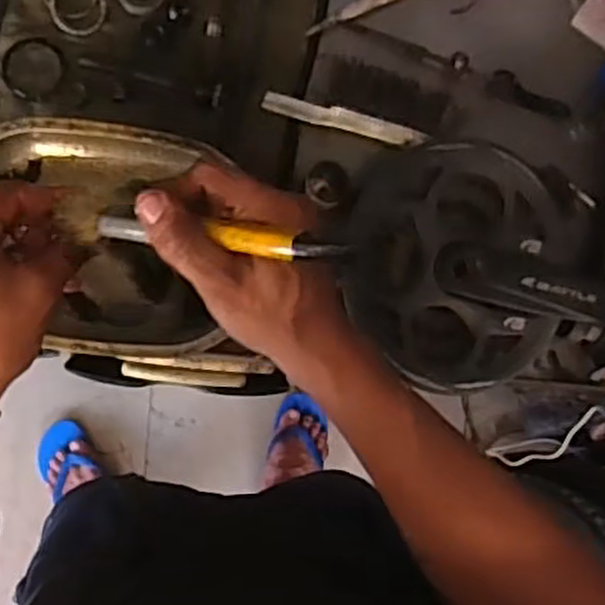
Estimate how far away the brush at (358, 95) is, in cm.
57.4
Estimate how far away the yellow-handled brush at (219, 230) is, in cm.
40.5
